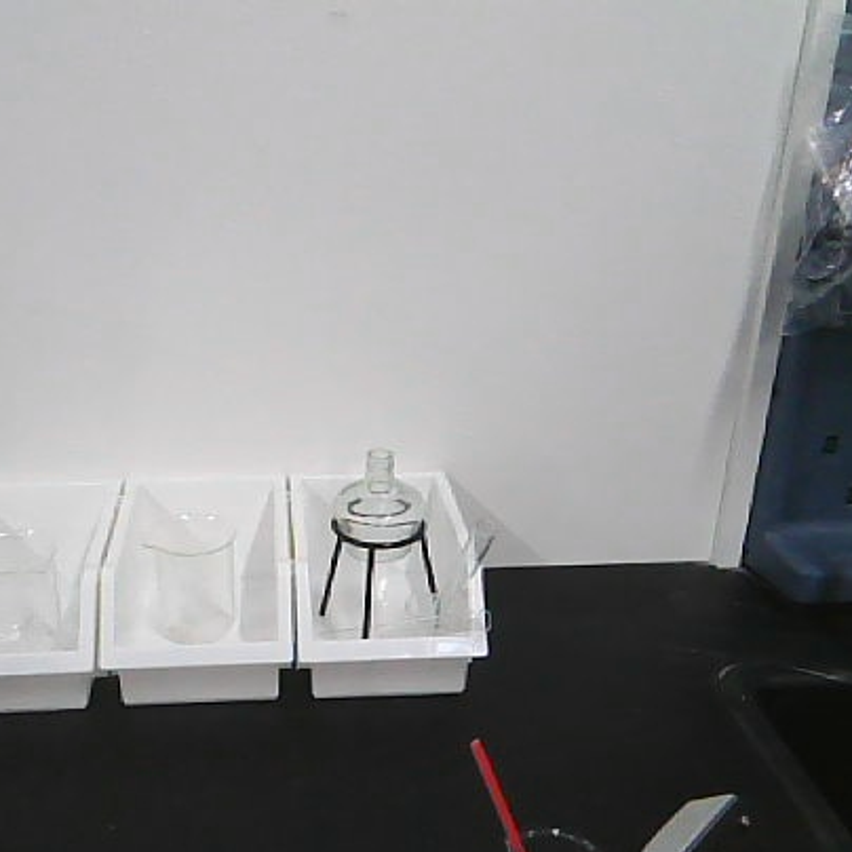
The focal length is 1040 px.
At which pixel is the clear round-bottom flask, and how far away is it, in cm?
(380, 519), 89.5 cm
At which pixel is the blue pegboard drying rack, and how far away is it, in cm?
(840, 517), 106.0 cm
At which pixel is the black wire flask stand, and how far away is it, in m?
(368, 574), 1.037 m
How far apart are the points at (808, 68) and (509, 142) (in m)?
0.259
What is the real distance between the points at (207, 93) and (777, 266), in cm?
53.9
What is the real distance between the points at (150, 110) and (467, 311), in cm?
32.8
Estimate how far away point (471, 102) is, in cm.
89.0
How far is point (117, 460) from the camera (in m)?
0.996
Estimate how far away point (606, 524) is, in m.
1.063
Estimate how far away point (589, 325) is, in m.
0.981
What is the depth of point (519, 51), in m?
0.877
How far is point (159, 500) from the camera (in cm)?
100.6
